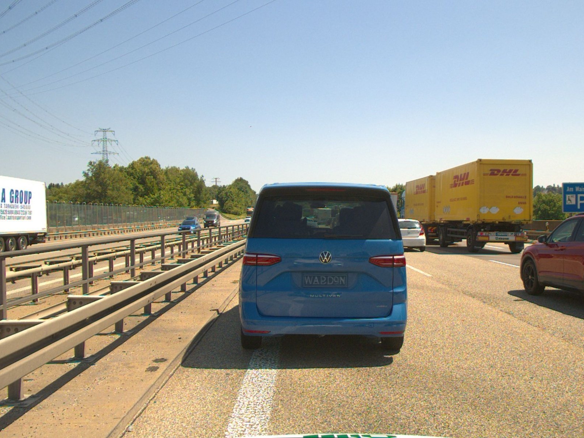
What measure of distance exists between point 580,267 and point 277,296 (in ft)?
21.1

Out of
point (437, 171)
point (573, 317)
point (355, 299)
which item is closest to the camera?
point (355, 299)

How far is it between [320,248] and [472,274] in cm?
1093

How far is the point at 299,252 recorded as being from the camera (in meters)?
6.11

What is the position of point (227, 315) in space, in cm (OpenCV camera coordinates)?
(-100, 143, 917)

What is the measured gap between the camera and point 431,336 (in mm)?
7583

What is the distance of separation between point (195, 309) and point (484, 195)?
1974 centimetres

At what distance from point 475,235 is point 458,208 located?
268 centimetres

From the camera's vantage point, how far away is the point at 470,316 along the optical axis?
8.99m

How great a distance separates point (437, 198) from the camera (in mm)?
33121

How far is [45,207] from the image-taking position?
36285mm

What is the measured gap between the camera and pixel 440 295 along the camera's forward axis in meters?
11.6

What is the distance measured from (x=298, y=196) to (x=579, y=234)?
6.41 meters

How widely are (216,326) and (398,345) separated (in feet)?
9.44

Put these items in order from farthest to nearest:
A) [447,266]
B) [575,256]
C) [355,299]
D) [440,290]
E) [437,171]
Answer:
[437,171] → [447,266] → [440,290] → [575,256] → [355,299]

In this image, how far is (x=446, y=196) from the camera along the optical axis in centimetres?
3102

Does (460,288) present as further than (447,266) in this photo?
No

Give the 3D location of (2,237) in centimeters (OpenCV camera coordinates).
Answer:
(-1536, 90, 3200)

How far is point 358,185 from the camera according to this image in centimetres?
618

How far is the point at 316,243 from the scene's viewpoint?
6.11 meters

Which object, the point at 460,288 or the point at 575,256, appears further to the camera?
the point at 460,288

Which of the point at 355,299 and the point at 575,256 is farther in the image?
the point at 575,256

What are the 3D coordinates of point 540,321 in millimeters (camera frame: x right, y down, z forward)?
(3731, 1472, 8697)
